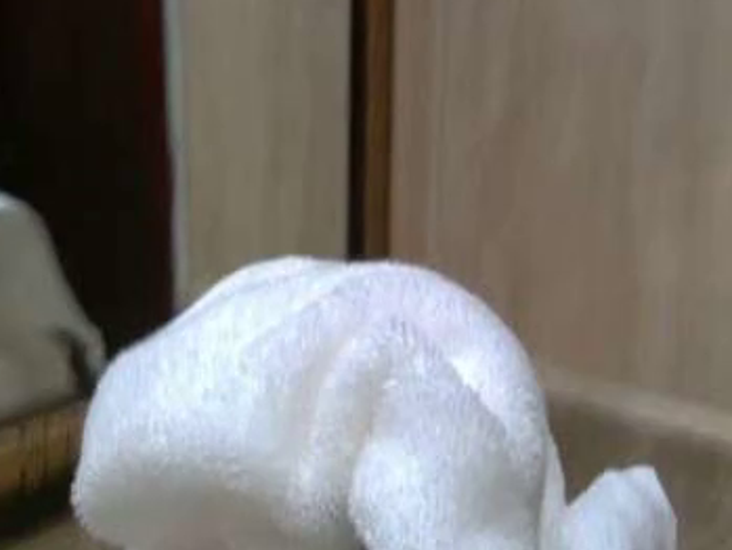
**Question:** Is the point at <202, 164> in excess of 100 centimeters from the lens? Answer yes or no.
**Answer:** No.

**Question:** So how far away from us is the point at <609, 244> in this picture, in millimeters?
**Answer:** 537

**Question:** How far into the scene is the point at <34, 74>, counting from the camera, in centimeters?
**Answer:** 106.8

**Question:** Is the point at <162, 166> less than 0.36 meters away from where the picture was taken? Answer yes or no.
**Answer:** No.

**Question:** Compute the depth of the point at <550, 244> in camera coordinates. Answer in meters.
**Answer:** 0.565

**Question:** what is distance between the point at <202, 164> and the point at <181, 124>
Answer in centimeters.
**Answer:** 4.3

